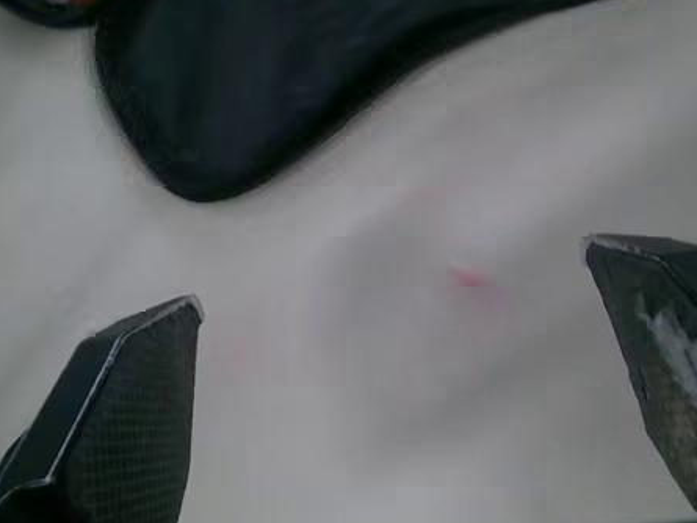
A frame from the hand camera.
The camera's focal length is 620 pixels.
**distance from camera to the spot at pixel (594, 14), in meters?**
Roughly 0.176m from the viewpoint.

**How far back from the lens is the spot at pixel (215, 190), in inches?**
It's 7.4in away.

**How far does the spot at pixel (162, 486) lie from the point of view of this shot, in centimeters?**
7.8cm.

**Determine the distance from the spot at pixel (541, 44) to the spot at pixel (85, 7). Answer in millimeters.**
The distance is about 167mm.

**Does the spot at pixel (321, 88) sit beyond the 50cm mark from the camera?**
no

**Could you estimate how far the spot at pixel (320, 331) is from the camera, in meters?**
About 0.163m from the camera.

